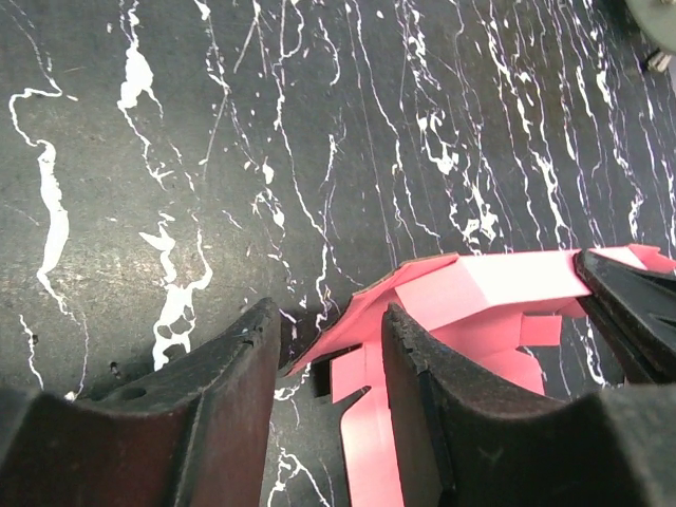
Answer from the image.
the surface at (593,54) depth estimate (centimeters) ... 48.4
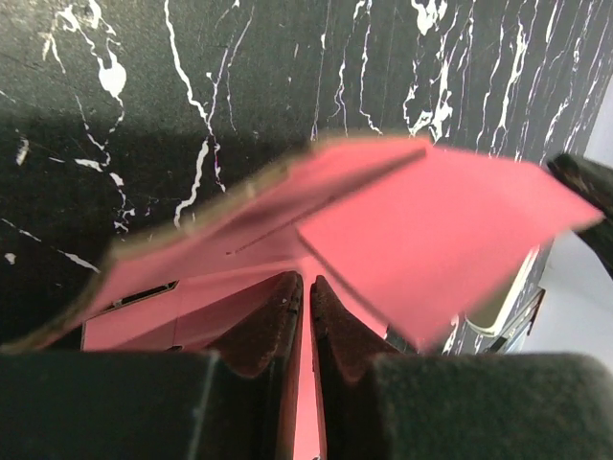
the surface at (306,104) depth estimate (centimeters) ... 13.5
